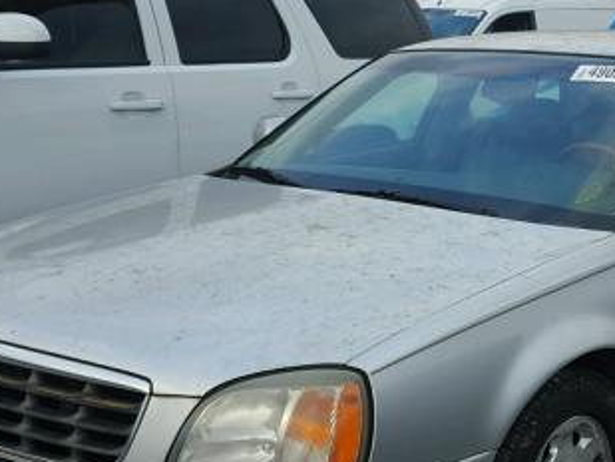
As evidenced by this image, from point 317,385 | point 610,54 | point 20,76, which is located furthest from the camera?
point 20,76

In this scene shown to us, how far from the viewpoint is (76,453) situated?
8.77ft

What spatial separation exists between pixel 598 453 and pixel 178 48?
3011 millimetres

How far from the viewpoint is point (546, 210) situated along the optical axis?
11.3 feet

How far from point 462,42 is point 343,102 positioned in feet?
1.64

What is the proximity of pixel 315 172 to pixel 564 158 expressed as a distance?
83 cm

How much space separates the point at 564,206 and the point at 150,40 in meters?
2.51

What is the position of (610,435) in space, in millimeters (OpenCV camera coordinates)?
(791, 535, 3155)

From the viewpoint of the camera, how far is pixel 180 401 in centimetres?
257

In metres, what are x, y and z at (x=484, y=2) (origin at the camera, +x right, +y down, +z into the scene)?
(1.58, -2.04, 10.93)

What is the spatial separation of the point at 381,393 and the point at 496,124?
5.04 ft

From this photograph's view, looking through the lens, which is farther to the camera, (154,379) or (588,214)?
(588,214)

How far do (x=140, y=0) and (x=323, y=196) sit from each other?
203cm

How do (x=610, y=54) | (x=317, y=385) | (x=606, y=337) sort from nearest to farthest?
(x=317, y=385), (x=606, y=337), (x=610, y=54)

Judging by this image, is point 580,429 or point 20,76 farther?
point 20,76

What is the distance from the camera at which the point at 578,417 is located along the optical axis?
9.90 ft

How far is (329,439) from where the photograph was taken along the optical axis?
2530mm

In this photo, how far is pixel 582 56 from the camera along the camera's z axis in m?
4.06

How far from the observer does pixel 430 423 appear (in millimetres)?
2635

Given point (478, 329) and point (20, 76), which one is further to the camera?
point (20, 76)

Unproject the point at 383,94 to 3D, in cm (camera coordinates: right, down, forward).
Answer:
(27, -48, 437)

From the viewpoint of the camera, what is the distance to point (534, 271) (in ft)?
9.88

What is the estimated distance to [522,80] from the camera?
4027mm
